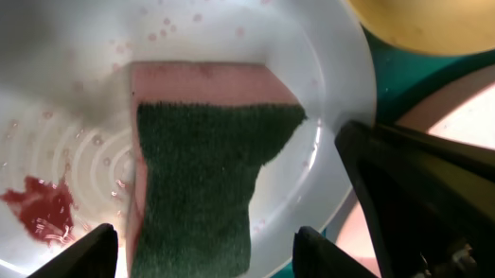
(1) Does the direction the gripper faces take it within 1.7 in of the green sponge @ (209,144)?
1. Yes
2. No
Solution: 1.
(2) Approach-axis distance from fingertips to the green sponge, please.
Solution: 0.5 in
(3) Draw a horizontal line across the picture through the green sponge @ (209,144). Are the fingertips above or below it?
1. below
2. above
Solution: 1.
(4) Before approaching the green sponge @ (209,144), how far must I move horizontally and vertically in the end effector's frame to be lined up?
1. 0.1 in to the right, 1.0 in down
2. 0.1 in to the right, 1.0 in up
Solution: 2.
